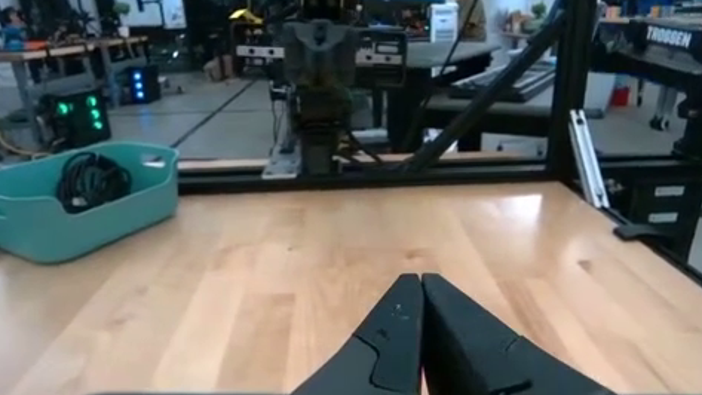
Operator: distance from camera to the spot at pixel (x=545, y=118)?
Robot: About 0.895 m.
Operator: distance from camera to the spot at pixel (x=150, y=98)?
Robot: About 5.468 m.
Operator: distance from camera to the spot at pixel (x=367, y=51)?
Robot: About 0.515 m.
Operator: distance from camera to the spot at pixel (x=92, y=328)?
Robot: About 0.400 m.
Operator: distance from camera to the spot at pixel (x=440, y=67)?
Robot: About 1.019 m.
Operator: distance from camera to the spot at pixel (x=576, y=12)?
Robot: About 0.634 m.
